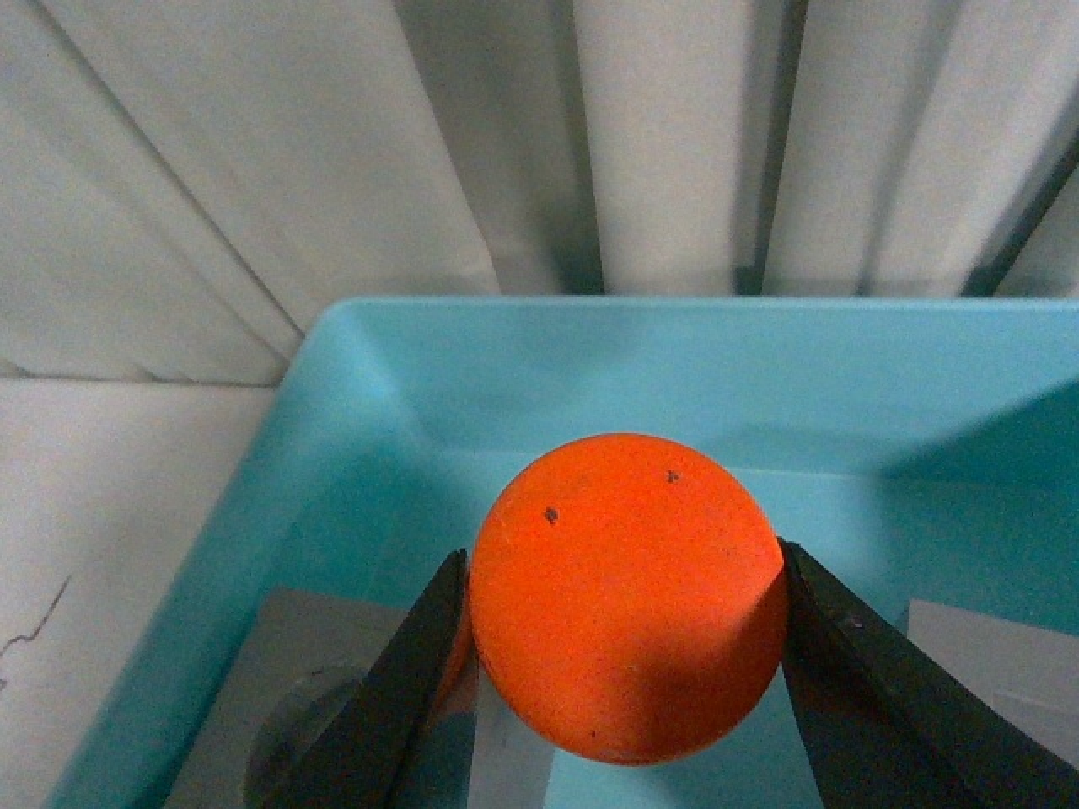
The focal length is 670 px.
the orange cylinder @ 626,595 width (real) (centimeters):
4
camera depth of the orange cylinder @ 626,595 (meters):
0.09
